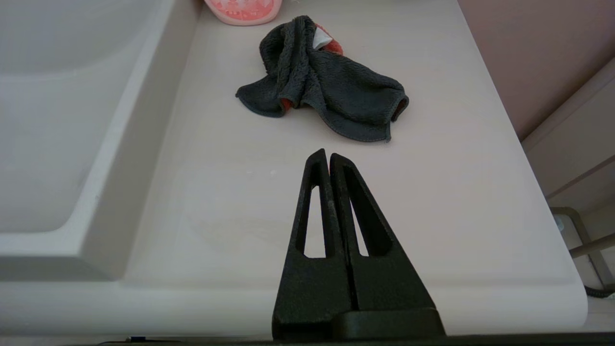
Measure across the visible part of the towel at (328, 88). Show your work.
Actual size: about 16.7 cm
Endpoints: (260, 53), (392, 122)
Size in pixels = sqrt((392 - 260)^2 + (122 - 53)^2) = 149 px
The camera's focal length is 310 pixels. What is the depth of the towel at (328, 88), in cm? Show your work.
Depth = focal length * actual size / size in pixels = 310 * 16.7 / 149 = 34.7 cm
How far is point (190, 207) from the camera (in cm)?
28.2
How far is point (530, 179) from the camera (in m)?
0.30
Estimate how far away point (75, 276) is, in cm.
23.3
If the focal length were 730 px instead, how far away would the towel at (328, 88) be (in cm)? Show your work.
Depth = focal length * actual size / size in pixels = 730 * 16.7 / 149 = 81.8 cm
